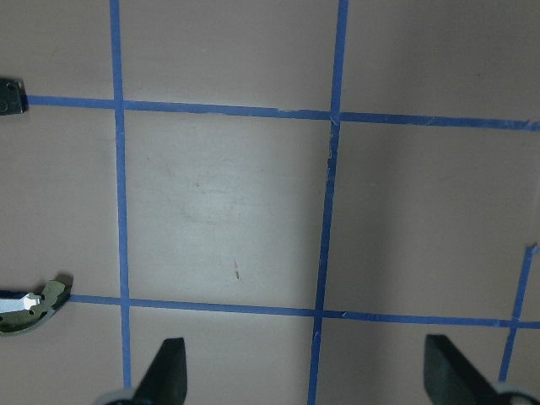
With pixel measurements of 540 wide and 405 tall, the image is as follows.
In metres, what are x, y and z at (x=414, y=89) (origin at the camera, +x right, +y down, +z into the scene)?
(0.153, -0.123, 0.422)

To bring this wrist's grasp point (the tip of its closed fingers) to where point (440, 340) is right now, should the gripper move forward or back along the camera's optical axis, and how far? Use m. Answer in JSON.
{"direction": "back", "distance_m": 0.022}

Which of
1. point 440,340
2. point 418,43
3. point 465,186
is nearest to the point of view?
point 440,340

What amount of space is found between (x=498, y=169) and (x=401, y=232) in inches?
5.01

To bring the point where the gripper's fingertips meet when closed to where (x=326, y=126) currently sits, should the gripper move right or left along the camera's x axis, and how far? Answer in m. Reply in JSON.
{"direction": "right", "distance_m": 0.048}

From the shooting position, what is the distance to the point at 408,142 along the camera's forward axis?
43.4cm

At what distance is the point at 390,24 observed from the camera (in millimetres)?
407

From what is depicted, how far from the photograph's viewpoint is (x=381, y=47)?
1.354ft

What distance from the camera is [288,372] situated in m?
0.504

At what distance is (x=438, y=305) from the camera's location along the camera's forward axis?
479 millimetres

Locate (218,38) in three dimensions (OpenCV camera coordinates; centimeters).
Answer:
(-5.6, -17.5, 41.4)

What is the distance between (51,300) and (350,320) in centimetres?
36.1

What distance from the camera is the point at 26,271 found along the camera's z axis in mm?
480

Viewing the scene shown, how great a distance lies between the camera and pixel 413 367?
0.499 metres

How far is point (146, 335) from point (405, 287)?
328 millimetres

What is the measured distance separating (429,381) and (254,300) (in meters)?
0.356

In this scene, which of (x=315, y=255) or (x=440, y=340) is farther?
(x=315, y=255)

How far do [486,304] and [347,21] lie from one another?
0.369 metres

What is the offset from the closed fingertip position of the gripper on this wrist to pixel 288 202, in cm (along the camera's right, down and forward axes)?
(0.7, -5.9, 29.3)

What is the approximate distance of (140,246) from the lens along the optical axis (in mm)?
469

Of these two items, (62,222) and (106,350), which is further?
(106,350)

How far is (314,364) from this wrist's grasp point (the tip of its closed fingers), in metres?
0.374

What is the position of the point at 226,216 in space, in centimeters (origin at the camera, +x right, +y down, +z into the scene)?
(-5.4, 1.4, 45.8)

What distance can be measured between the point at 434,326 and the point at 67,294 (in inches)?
17.90

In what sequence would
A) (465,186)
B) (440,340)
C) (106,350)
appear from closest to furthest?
(440,340), (465,186), (106,350)

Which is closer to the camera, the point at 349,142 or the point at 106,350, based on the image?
the point at 349,142

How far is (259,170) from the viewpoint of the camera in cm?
44.5
